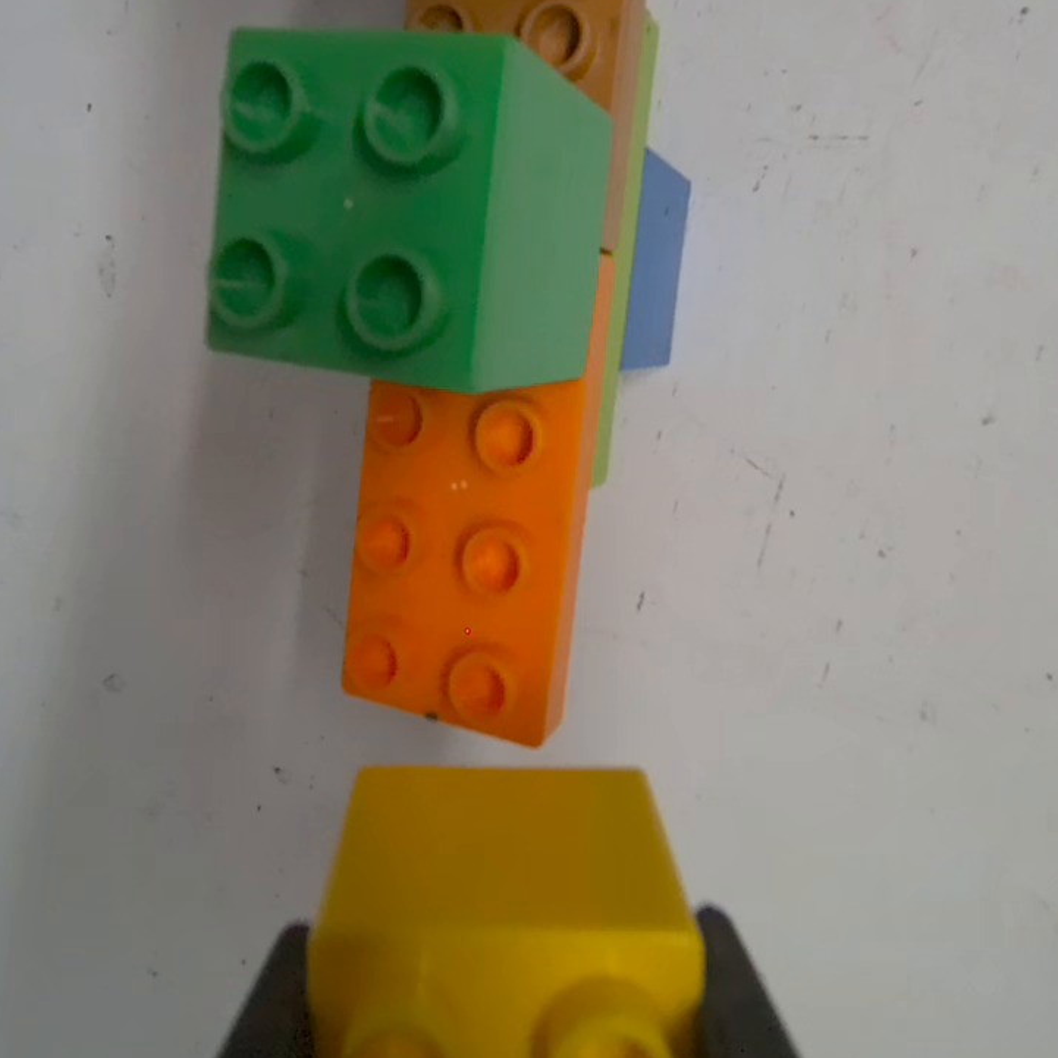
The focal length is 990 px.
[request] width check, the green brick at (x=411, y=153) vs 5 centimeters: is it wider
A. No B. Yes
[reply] A
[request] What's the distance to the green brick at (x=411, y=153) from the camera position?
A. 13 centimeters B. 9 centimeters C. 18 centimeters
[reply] B
